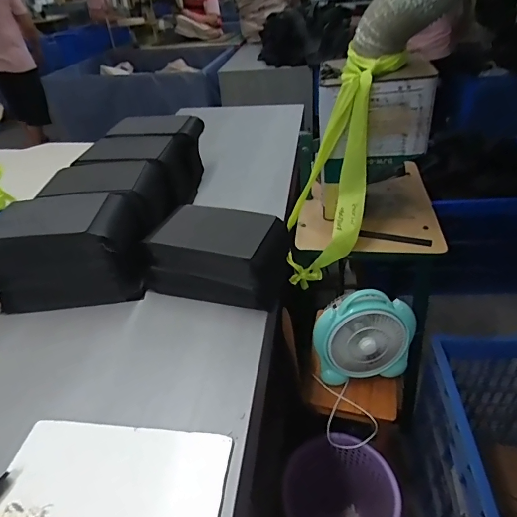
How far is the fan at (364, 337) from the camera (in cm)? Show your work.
Opposite edges: (312, 335), (414, 335)
Actual size ≈ 24.9 cm
Size in the image = 414 - 312 = 102 px
Focal length ≈ 390 px
Distance from the camera = focal length * actual size / size in the image = 390 * 24.9 / 102 = 95.2 cm
